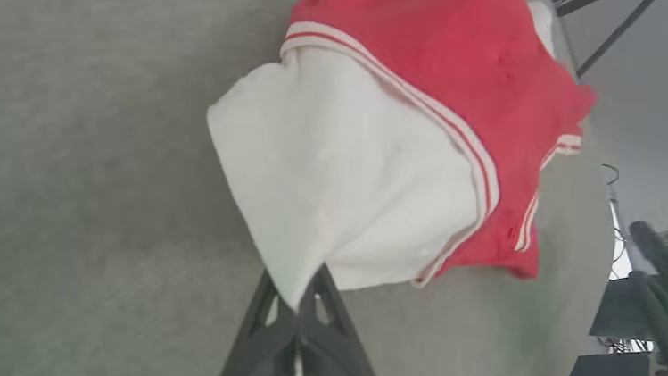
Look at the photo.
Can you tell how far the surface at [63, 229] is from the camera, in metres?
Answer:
0.146 m
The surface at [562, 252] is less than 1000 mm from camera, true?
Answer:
yep
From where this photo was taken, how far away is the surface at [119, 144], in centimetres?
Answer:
16.6 cm
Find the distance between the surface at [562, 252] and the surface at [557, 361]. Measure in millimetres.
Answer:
109 mm
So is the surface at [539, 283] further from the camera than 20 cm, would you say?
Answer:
yep
